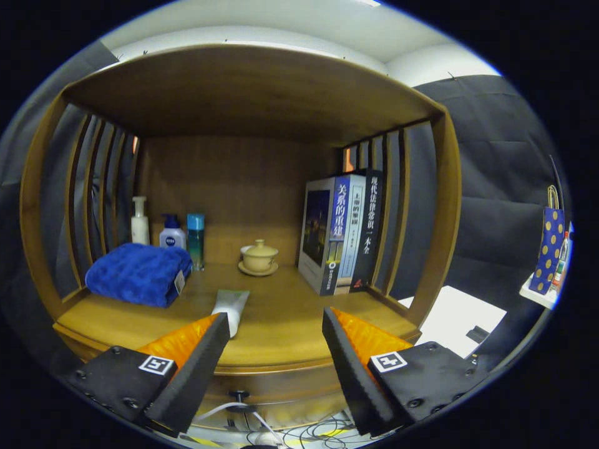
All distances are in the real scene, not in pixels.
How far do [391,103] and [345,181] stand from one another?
0.188m

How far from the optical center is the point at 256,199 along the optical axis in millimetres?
528

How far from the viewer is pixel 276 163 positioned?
1.738ft

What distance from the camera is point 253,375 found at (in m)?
0.164

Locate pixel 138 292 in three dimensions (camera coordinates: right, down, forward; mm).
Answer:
(-246, 119, 225)

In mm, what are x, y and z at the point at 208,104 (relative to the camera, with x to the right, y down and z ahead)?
(-154, -252, 279)

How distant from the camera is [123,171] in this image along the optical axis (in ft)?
1.073

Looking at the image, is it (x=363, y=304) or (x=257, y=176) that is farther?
(x=257, y=176)

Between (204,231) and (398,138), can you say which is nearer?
(398,138)

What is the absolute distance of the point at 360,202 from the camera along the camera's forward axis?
1.234 feet

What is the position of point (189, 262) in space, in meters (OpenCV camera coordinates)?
(-0.246, 0.099, 0.407)

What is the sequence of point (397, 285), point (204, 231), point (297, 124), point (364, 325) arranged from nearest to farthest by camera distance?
point (364, 325), point (297, 124), point (204, 231), point (397, 285)

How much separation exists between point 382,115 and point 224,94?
27.7 centimetres

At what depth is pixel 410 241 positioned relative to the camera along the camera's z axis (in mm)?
1223

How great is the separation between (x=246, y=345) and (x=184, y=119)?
490 millimetres

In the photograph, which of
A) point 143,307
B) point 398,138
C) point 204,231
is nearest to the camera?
point 143,307

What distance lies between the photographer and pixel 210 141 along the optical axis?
46.5 cm

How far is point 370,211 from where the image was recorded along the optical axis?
38.6cm

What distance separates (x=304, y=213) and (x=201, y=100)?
0.385 meters

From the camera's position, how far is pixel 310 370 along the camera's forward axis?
0.604 ft

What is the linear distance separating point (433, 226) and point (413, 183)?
1151 millimetres

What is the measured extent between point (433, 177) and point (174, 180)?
141.5 cm

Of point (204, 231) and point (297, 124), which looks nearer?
point (297, 124)
